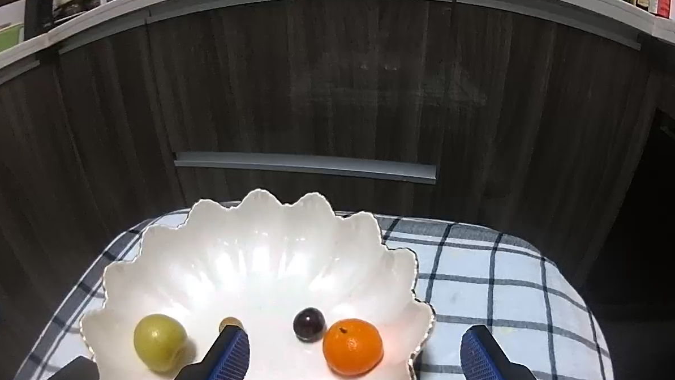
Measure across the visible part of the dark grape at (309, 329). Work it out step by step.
Real span ≈ 3.0 cm
Edges: (309, 307), (309, 342)
Apparent span = 342 − 307 = 35 px
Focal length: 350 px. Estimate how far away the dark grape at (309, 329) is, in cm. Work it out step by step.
Distance = focal length × real span ÷ apparent span = 350 × 3.0 ÷ 35 = 30.0 cm
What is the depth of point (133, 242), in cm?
39.0
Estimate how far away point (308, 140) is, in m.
0.650
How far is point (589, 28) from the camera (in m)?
0.406
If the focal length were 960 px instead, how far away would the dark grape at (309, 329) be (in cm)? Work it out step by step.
Distance = focal length × real span ÷ apparent span = 960 × 3.0 ÷ 35 = 82.3 cm
